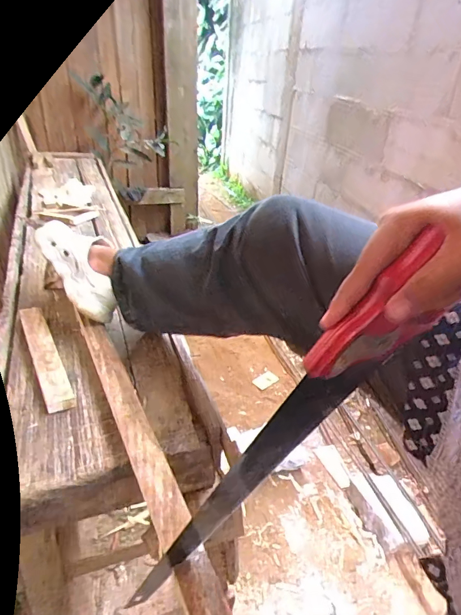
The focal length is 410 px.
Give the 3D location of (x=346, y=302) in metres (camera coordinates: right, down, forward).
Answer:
(0.084, -0.004, 0.294)

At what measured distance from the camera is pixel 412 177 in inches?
56.69

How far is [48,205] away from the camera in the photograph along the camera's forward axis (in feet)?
4.71

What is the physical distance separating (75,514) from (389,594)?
0.87m

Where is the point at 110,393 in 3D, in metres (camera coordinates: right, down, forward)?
(-0.183, 0.132, 0.621)

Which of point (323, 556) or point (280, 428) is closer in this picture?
point (323, 556)

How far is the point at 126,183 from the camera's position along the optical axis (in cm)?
238.1

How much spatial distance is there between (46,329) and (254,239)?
0.46m

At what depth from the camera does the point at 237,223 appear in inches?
21.76

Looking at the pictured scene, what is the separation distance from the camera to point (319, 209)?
507 mm

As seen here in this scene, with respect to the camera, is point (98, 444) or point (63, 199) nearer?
point (98, 444)

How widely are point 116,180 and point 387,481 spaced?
78.58 inches

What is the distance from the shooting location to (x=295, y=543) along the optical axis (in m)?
1.12

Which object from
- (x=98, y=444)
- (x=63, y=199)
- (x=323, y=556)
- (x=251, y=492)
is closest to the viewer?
(x=98, y=444)

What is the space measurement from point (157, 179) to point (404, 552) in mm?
2054

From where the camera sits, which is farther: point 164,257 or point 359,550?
point 359,550

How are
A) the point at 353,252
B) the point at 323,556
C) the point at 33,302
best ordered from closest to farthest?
the point at 353,252 → the point at 33,302 → the point at 323,556

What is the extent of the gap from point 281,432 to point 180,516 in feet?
2.91

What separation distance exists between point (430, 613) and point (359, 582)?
0.553 feet

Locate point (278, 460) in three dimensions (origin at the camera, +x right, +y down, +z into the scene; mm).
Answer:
(150, 479, 1278)

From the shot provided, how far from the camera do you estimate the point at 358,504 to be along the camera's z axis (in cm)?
121.1

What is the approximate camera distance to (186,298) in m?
0.63

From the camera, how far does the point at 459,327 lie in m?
0.39
